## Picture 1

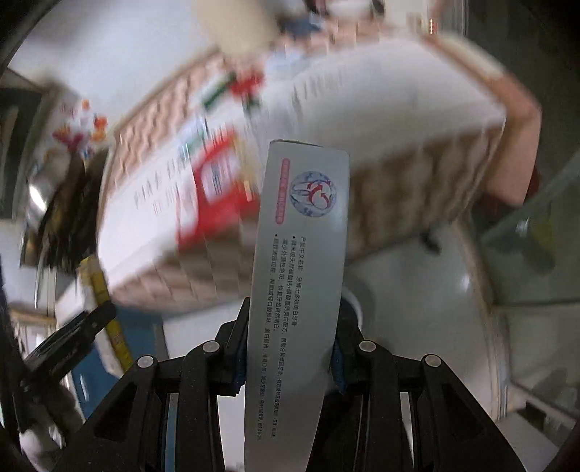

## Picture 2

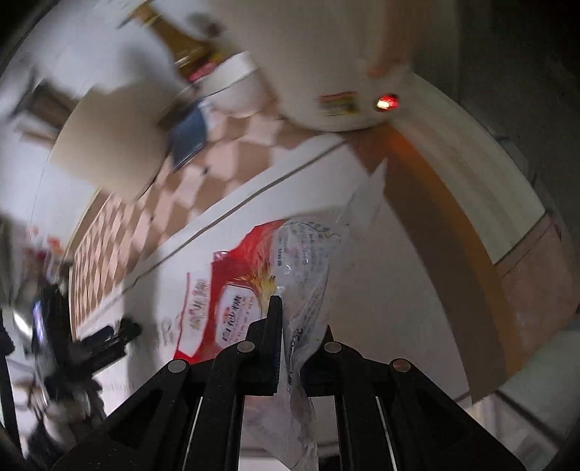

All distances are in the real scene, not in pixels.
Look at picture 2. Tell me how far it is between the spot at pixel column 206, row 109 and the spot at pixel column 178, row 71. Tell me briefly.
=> Straight line: 113 mm.
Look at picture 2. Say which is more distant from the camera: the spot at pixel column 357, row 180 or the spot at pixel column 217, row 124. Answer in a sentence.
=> The spot at pixel column 217, row 124 is the farther one.
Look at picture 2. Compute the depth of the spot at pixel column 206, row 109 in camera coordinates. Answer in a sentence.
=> The camera is 256 mm from the spot at pixel column 206, row 109.
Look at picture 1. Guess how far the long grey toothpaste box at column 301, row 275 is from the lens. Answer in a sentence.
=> It's about 86 mm away.
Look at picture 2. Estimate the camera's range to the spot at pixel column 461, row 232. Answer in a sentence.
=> It's about 107 mm away.
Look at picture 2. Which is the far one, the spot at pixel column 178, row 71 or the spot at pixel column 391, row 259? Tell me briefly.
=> The spot at pixel column 178, row 71, I'd say.
